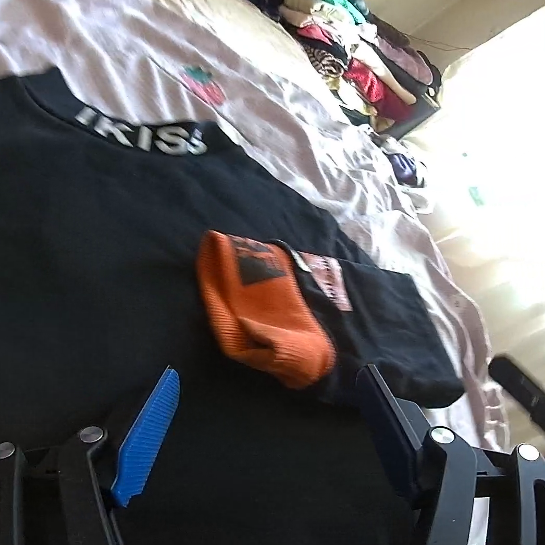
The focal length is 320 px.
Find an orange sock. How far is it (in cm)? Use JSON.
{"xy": [262, 321], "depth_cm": 15.8}
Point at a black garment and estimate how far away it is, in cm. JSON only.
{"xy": [27, 232], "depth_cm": 10.1}
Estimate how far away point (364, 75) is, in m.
1.298
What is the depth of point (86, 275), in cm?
11.4
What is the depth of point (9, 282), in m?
0.090
